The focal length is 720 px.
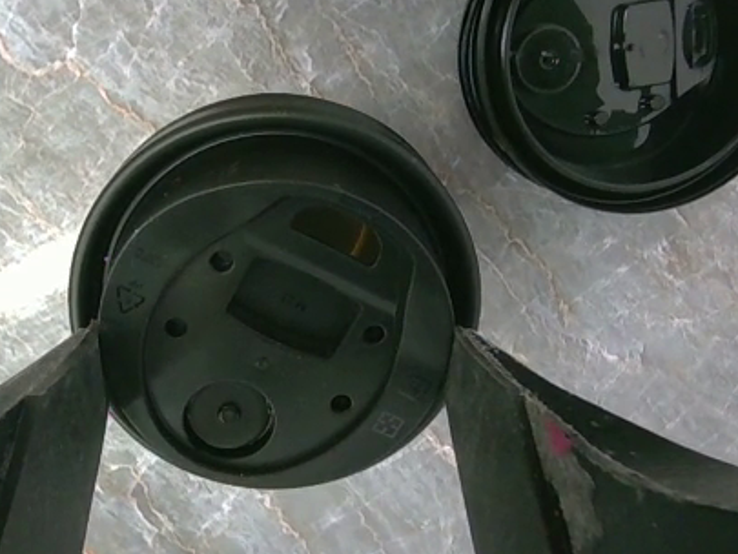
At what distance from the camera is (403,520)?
0.292 meters

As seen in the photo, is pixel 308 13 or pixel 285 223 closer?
pixel 285 223

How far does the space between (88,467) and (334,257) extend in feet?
0.193

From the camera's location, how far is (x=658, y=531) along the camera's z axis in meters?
0.066

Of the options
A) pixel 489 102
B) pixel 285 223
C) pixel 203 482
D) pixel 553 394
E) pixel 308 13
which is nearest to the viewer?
pixel 553 394

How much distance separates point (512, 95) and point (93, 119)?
5.09 inches

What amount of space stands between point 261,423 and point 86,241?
0.052 meters

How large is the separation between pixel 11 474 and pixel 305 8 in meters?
0.171

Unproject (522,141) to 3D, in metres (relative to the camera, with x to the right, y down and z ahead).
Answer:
(0.041, -0.037, 0.196)

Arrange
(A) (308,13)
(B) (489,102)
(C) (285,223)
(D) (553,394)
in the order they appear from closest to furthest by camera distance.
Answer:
(D) (553,394) → (C) (285,223) → (B) (489,102) → (A) (308,13)

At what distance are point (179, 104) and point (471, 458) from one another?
15.1 centimetres

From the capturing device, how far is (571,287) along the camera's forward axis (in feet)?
0.864

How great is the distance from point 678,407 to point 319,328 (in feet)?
0.644

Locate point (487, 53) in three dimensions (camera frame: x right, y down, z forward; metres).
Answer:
(0.031, -0.060, 0.192)

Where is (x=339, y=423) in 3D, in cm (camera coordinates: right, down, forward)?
(-0.6, 3.0, 15.0)

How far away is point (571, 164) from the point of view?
0.208 metres

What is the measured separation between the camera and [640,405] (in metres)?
0.285

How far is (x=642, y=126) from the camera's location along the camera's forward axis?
0.215m

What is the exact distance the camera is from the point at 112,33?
21.1cm

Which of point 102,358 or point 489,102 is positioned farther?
point 489,102

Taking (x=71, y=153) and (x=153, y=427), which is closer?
(x=153, y=427)

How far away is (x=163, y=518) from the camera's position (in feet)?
0.914

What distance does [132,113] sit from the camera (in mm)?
221
